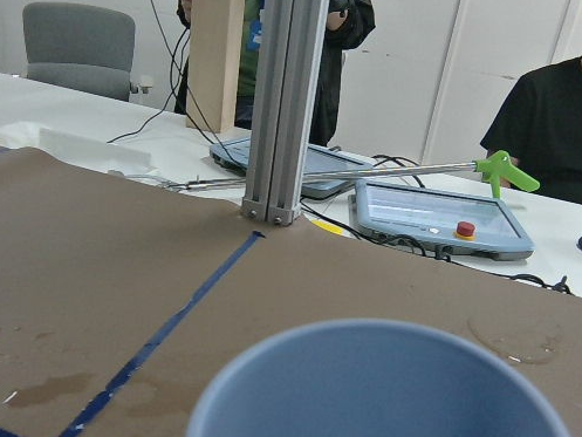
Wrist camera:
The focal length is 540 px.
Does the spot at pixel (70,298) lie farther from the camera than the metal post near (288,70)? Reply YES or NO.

NO

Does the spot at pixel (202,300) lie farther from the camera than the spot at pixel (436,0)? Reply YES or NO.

NO

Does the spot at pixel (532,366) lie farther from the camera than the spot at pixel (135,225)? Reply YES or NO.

NO

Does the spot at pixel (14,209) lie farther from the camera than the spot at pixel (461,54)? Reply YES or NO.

NO

